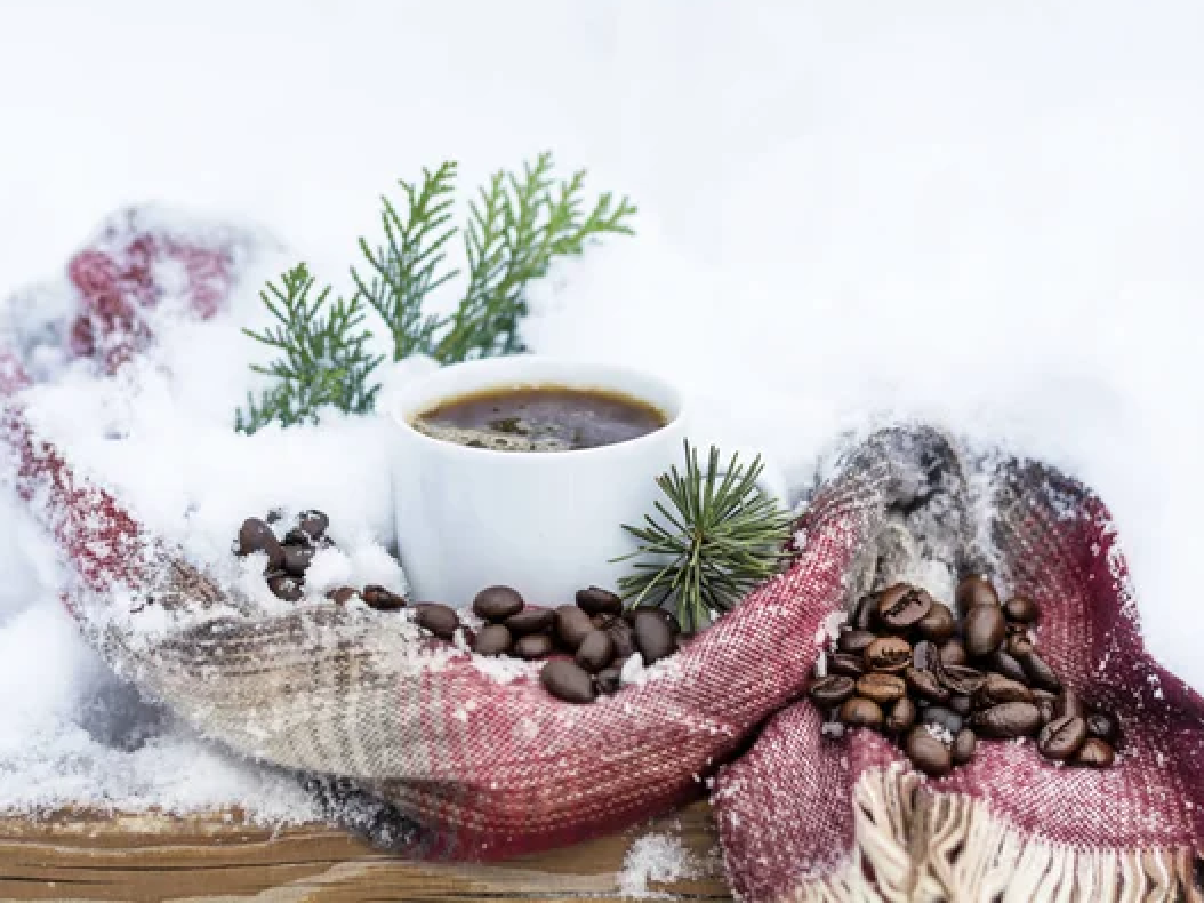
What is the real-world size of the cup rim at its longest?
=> 7.0 cm
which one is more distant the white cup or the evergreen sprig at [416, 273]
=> The evergreen sprig
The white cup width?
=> 6.9 cm
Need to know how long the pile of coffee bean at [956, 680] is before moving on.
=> 6.5 cm
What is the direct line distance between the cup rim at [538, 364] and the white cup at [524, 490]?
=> 6.2 cm
